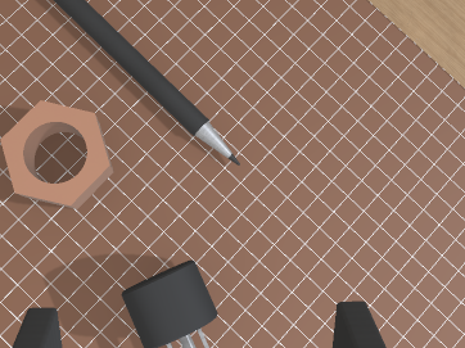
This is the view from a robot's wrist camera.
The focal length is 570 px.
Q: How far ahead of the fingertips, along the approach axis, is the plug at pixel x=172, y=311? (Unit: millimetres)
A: 56 millimetres.
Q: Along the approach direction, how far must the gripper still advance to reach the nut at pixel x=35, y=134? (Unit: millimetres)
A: 106 millimetres along the approach axis.
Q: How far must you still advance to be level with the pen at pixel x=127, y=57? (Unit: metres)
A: Around 0.131 metres forward.
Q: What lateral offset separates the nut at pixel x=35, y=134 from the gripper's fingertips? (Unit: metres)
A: 0.065 metres to the left or so.
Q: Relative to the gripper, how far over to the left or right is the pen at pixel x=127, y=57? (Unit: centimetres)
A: It comes to 2.8 centimetres to the left.
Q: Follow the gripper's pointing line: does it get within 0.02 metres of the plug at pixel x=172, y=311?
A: no
